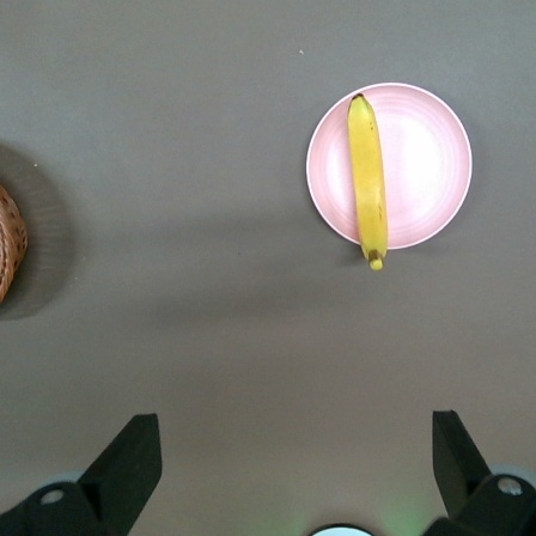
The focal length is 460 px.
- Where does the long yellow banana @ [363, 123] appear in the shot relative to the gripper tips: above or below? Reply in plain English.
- In the shot, the long yellow banana @ [363, 123] is above the gripper tips.
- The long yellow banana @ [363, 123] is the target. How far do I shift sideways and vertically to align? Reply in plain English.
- Move the gripper 2.1 inches right and 6.2 inches up.
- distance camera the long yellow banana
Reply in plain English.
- That's 20.1 inches.
